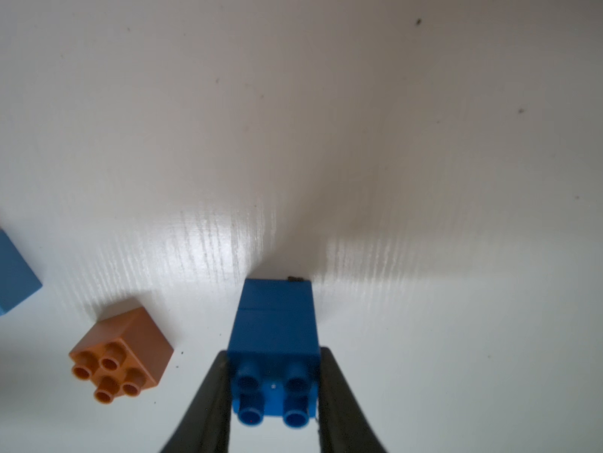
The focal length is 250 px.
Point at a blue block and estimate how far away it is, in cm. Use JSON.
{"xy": [273, 350], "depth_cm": 8.1}
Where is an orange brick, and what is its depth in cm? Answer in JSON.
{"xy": [122, 353], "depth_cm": 11.6}
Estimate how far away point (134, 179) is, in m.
0.10
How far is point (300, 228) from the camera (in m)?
0.11
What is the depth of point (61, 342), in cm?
14.0
